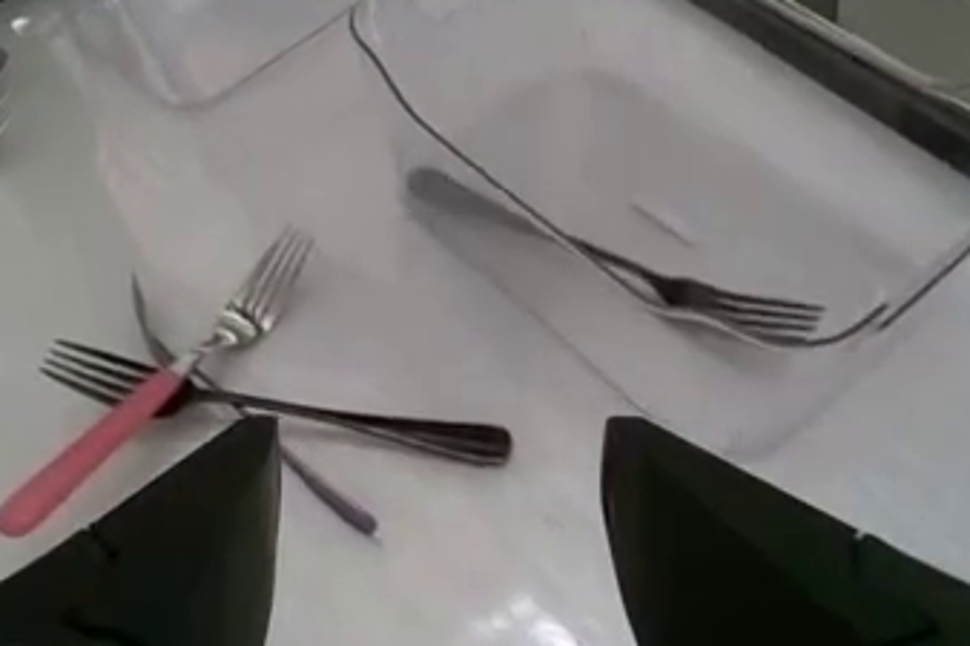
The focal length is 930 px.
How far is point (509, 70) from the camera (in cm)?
55.0
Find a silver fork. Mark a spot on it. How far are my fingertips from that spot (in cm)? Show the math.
Where the fingertips would meet: pixel (448, 456), depth ≈ 10.9 cm
Silver fork: pixel (253, 308), depth ≈ 46.4 cm
Forward = object depth − fingertip depth = 46.4 − 10.9 = 35.5 cm
Right of the fingertips ≈ -6.3 cm
Down from the fingertips ≈ -1.3 cm
Straight-line distance = √(forward² + right² + down²) = √(35.5² + (-6.3)² + (-1.3)²) = 36.1 cm
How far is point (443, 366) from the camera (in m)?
0.43
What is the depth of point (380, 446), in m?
0.41
